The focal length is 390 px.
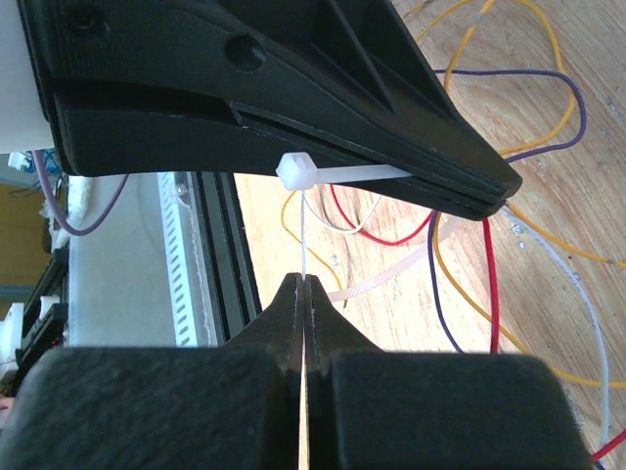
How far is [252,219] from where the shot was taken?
321 mm

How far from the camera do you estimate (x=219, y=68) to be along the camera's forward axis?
3.28 inches

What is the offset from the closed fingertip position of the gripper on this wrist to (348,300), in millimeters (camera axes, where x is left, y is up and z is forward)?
(-26, -21, 89)

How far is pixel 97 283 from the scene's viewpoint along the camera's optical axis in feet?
1.922

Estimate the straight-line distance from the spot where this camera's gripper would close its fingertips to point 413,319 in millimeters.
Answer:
84

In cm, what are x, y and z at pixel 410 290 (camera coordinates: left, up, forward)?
(-5.1, -2.9, 20.8)

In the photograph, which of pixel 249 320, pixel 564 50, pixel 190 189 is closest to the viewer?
pixel 564 50

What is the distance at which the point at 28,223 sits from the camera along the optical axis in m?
3.216

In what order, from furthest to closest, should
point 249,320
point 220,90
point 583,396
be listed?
point 249,320 > point 583,396 > point 220,90

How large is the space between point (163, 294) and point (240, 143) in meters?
0.348

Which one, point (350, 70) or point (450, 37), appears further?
point (450, 37)

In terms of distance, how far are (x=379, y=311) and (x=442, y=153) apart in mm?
140

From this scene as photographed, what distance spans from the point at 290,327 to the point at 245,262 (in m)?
0.233

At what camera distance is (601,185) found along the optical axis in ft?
0.501

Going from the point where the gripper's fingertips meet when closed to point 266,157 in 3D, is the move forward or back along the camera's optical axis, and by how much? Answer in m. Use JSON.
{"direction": "back", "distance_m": 0.040}

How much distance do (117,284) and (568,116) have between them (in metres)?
0.530

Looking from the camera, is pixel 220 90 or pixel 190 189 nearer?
pixel 220 90

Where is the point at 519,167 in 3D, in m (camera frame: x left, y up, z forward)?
(-0.094, 0.032, 0.176)

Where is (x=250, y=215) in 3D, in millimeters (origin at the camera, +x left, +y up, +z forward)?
(54, 18, 324)

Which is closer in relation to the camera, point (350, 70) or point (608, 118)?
point (350, 70)

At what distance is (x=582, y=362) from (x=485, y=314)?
41 mm

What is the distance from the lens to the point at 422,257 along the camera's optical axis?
0.673 feet

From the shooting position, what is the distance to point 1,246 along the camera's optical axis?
10.206 feet

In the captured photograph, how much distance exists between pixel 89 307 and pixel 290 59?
63.6 cm

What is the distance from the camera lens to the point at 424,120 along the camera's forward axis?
0.346ft

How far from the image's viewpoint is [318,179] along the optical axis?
0.104 metres

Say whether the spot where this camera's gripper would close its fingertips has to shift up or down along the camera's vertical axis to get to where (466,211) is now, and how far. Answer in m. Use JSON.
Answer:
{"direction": "up", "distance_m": 0.025}
